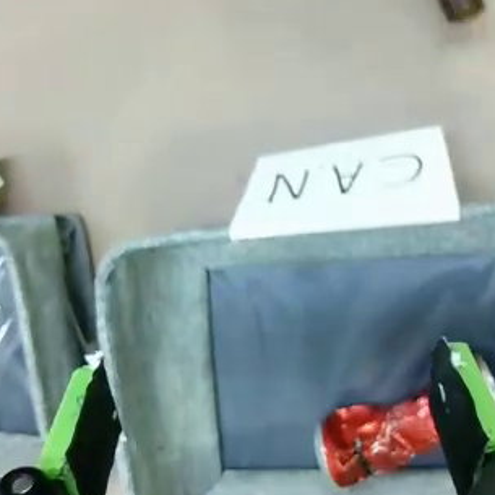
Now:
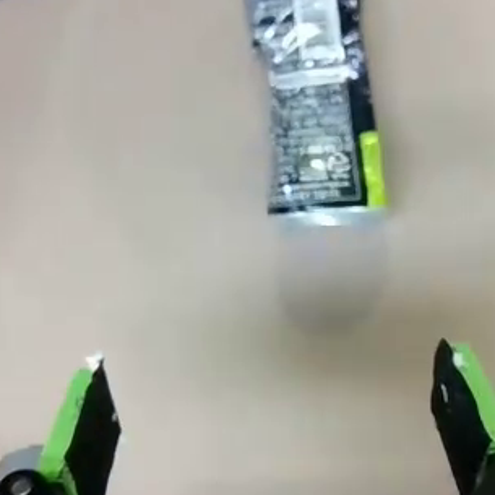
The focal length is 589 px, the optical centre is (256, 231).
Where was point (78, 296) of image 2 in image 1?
[98, 11]
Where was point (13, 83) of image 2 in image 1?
out of view
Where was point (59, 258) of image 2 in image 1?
out of view
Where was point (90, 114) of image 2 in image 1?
out of view
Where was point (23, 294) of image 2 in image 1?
[63, 17]
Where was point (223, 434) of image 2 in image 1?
[182, 79]
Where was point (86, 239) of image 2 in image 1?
out of view
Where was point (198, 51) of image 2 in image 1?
out of view
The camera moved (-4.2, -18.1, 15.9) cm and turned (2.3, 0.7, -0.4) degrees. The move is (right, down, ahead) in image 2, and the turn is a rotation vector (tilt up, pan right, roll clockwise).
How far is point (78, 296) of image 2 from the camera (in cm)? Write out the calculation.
Same point in image 1: (98, 11)
Lens distortion: too large to triangulate
Depth by eye: about 26.1 cm
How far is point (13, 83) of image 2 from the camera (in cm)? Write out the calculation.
Same point in image 1: out of view, so can't triangulate
Depth by eye: about 26.8 cm
